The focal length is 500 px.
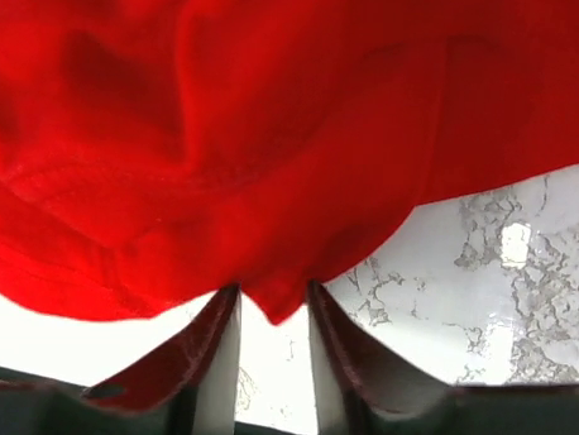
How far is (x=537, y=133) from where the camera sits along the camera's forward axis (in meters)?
0.108

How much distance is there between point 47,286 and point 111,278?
2.4 cm

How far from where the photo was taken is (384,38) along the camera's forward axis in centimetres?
9.9

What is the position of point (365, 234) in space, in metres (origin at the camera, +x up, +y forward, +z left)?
(-0.004, 0.127, -0.020)

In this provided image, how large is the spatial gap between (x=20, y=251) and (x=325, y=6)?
0.109m

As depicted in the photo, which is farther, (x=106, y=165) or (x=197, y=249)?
(x=197, y=249)

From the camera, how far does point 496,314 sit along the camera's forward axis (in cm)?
13.5

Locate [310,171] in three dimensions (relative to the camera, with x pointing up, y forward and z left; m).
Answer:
(0.010, 0.109, -0.005)

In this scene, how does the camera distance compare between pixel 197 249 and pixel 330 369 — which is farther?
pixel 197 249

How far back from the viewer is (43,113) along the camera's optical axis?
9.6cm

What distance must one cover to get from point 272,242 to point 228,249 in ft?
0.038

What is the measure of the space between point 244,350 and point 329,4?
12.5 centimetres

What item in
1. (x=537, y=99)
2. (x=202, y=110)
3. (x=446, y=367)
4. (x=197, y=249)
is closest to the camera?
(x=202, y=110)

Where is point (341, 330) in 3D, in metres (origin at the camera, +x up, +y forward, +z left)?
(-0.024, 0.103, -0.011)

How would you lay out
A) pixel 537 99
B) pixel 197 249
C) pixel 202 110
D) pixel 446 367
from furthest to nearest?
pixel 446 367 > pixel 197 249 > pixel 537 99 > pixel 202 110

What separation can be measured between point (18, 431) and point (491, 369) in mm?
140

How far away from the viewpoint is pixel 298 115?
9.5 cm

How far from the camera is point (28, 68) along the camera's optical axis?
0.315ft

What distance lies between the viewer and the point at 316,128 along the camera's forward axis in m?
0.104

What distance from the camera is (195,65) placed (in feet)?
0.265

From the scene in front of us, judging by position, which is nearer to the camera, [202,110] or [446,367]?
[202,110]

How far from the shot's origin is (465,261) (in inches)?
5.16

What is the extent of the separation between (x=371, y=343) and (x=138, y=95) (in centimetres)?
6.5
